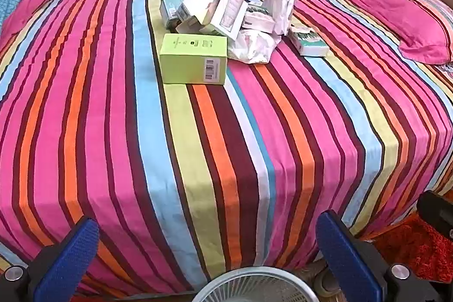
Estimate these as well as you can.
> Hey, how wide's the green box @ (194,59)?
About 8.6 cm
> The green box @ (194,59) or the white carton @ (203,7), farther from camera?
The white carton
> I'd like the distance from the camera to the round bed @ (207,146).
About 29.3 cm
